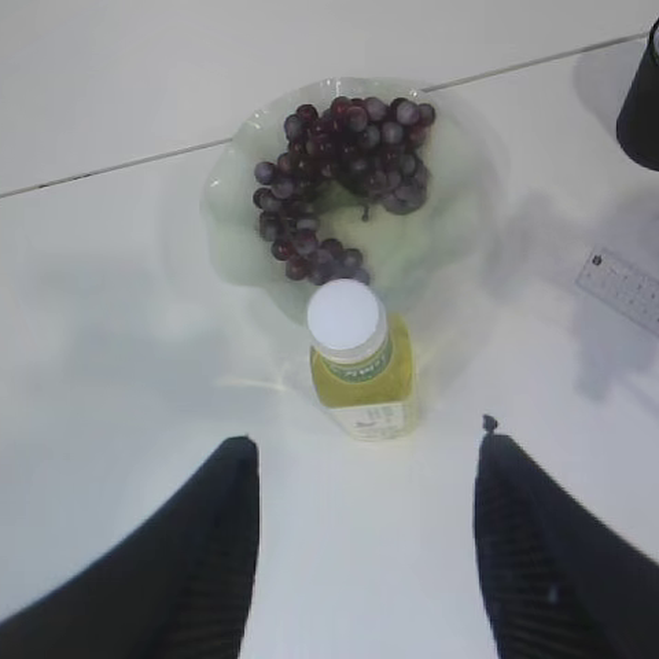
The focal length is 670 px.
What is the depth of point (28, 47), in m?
0.704
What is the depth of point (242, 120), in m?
0.640
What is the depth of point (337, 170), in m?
0.536
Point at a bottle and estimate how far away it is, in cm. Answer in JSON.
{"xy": [360, 353], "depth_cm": 34.0}
